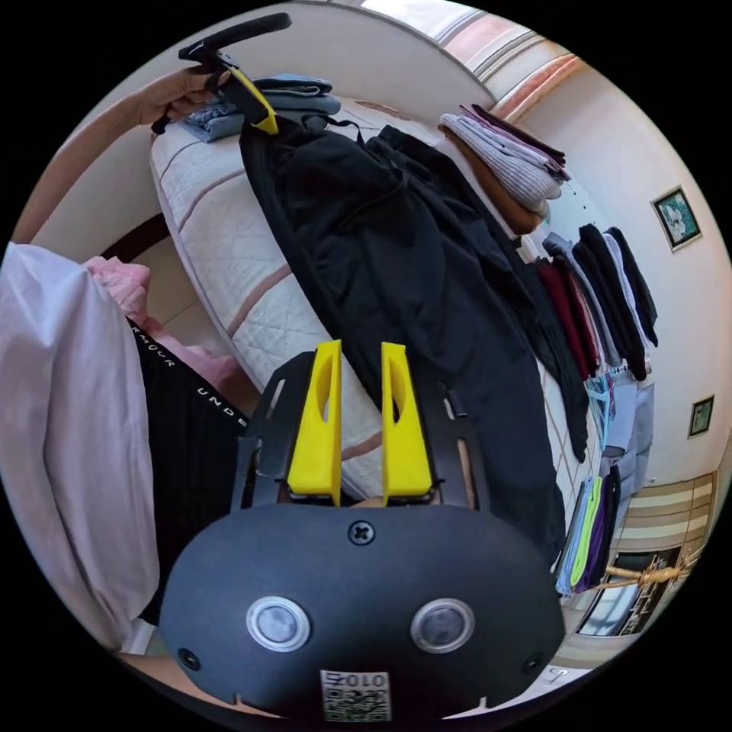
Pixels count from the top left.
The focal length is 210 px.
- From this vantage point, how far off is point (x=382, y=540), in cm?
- 4.4 cm.
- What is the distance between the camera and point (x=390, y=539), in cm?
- 4.4 cm.
